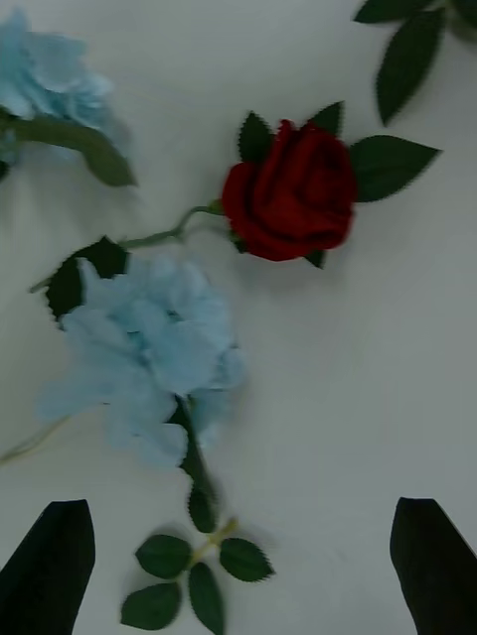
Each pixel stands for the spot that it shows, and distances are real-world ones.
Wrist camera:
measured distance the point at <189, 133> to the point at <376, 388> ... 26 cm
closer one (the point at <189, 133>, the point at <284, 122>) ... the point at <284, 122>
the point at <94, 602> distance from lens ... 35 cm
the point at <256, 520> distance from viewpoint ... 30 cm
